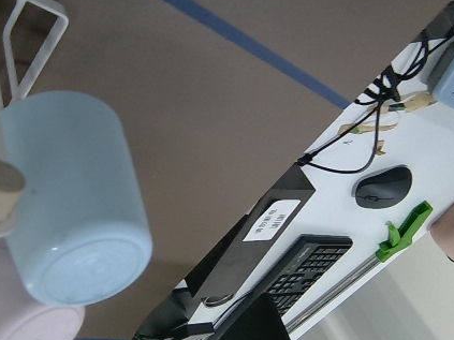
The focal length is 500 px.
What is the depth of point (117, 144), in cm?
23.8
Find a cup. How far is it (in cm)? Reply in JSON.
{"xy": [81, 237], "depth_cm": 20.0}
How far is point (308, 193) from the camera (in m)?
0.634
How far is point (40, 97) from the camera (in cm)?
23.5
